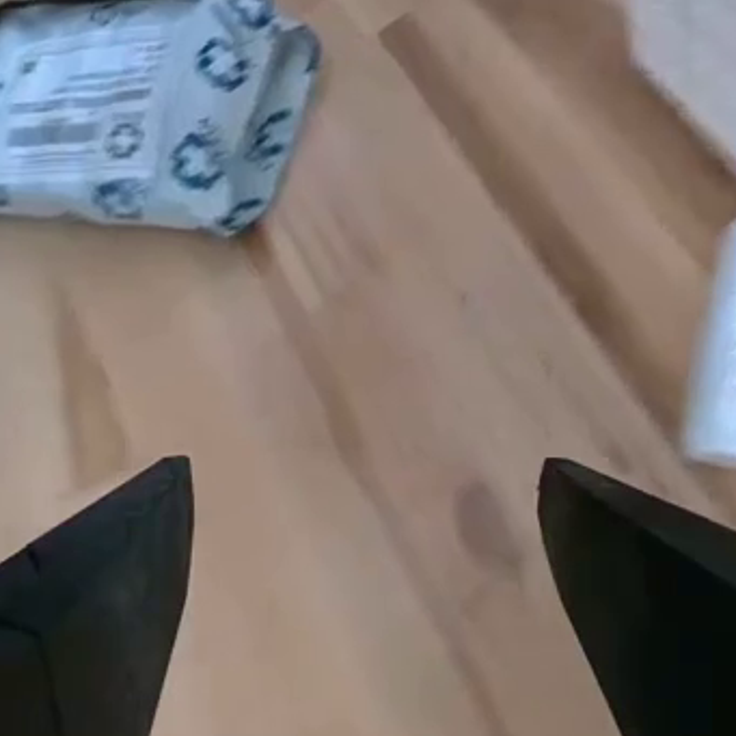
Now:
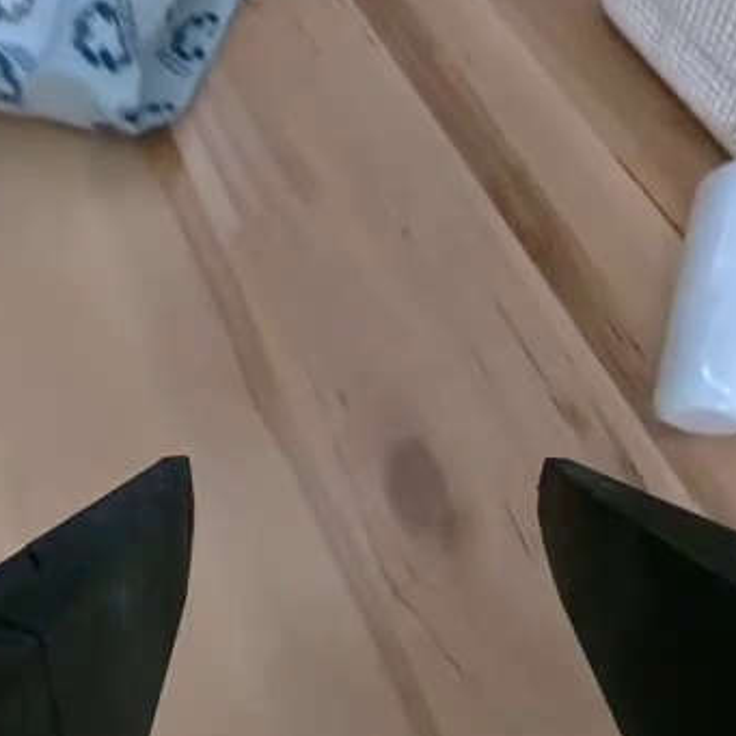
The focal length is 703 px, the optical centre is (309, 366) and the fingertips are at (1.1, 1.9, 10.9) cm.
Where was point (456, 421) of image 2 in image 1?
[514, 467]
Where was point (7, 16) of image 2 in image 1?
[121, 154]
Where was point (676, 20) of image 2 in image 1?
[693, 69]
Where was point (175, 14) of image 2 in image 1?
[255, 120]
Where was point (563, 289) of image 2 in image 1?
[607, 341]
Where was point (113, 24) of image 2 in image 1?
[203, 150]
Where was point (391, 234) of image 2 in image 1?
[451, 299]
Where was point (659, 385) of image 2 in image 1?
[686, 420]
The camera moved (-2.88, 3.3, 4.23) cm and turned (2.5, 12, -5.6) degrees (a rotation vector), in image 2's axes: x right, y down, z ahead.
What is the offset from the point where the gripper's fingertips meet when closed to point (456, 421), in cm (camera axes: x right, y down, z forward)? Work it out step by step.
Match in image 1: (514, 467)
Lens distortion: small
Without the rotation = (514, 467) rotated by (-2.5, -12, 5.6) degrees = (351, 506)
Disparity in x = 351 - 456 = -105 px
Pixels from centre = 351 - 309 = 42 px
Depth = (focal length · move right - pixels from centre · move ahead) / disparity = (703 · (-2.88) - 42 · 4.23) / (-105) = (-2024.64 - 177.66) / (-105) = -2202.3 / (-105) = 21.0 cm
Right of the camera = (x - centre x) · depth / focal length = (456 - 309) · 21.0 / 703 = 4.4 cm
Down from the camera = (y - centre y) · depth / focal length = (421 - 366) · 21.0 / 703 = 1.6 cm
From the fingertips = (right, down, depth) - fingertips = (4.4, 1.6, 21.0) - (1.1, 1.9, 10.9) = (3.3, -0.3, 10.1) cm
Between the fingers? no
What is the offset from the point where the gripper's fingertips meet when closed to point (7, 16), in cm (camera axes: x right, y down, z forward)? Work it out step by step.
Match in image 1: (121, 154)
Lens distortion: small
Without the rotation = (121, 154) rotated by (-2.5, -12, 5.6) degrees = (-22, 146)
Disparity in y = 146 - 16 = 130 px
Pixels from centre = 146 - 366 = -220 px
Depth = (focal length · move down - pixels from centre · move ahead) / disparity = (703 · 3.3 - (-220) · 4.23) / 130 = (2319.9 - (-930.6)) / 130 = 3250.5 / 130 = 25.0 cm
Right of the camera ≈ -10.9 cm
Down from the camera ≈ -12.6 cm
From the fingertips = (right, down, depth) - fingertips = (-10.9, -12.6, 25.0) - (1.1, 1.9, 10.9) = (-12.0, -14.5, 14.1) cm
Between the fingers? no
